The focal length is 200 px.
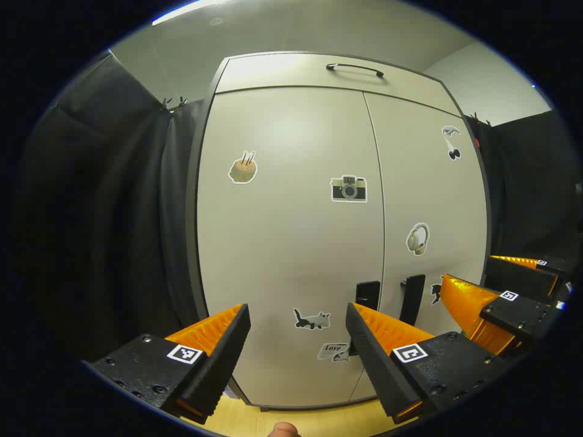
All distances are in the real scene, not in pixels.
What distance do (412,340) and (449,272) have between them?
258 mm

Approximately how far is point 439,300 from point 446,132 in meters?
0.353

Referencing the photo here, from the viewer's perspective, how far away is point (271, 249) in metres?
0.236

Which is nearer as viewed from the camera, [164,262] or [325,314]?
[325,314]

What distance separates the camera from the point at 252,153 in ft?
0.795

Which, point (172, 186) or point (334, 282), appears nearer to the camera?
point (334, 282)

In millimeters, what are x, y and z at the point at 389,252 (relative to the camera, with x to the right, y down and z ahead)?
(133, 52, 237)

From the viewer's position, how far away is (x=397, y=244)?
238 millimetres

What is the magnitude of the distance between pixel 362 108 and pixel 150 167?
0.665m

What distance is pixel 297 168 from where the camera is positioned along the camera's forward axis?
242mm

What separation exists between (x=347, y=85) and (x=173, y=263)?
0.718 metres

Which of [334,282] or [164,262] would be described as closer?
[334,282]

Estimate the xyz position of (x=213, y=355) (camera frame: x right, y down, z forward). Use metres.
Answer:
(-0.041, 0.079, 0.069)

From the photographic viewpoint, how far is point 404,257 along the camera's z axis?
23.7cm

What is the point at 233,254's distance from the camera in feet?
0.771

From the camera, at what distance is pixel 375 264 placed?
0.236m

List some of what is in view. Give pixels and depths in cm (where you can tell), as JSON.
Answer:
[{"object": "square coded markers", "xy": [184, 354]}, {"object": "sticker", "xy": [333, 352], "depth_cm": 22.9}]

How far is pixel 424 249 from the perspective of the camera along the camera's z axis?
0.778 feet
